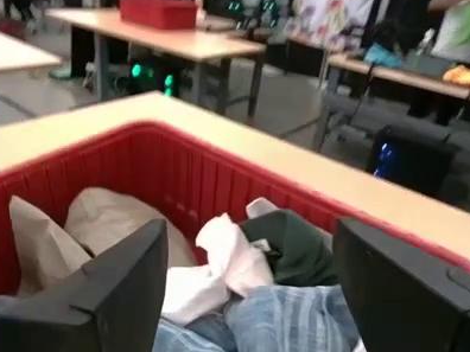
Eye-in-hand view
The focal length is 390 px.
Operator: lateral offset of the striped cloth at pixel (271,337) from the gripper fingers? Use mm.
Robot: right 41mm
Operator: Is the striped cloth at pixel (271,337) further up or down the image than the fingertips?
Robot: down
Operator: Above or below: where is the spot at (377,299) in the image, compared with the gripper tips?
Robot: below
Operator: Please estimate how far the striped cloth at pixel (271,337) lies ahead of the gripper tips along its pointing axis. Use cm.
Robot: 16.4cm
